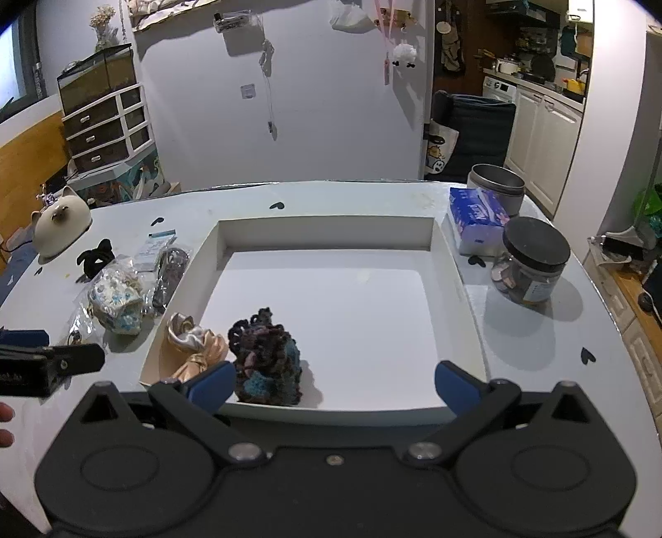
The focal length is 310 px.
What's the depth to the dark crocheted scrunchie at (267, 358)? A rough figure will do. Say it as you would aloud.
=> two hundred fifty-two millimetres
What distance separates the metal tin at (496, 188) from the camera? A rough figure will do. Say it as you would aloud.
=> four hundred fifty-seven millimetres
Need depth of the black scrunchie at (95, 258) from the camera. A rough figure will do. Say it as you would aloud.
=> four hundred twelve millimetres
Estimate the true distance between the white tray at (326, 230) and the dark crocheted scrunchie at (267, 358). A rough figure will do. Say it as you would aloud.
=> two hundred twenty-nine millimetres
Could you figure out which of the tissue pack at (477, 217) and the black-lidded jar at (531, 262) is farther away?
=> the tissue pack
Please give distance of the peach satin scrunchie at (194, 345) from the black scrunchie at (95, 258). A rough figure will do. Say it as you would aloud.
=> three hundred twenty-two millimetres
Camera-to-white tray at (326, 230) range? A rough figure will do. Say it as you would aloud.
=> four hundred twenty-eight millimetres
Find the depth of pixel (328, 478). A rough figure will do. Say it as you would aloud.
=> forty-eight millimetres
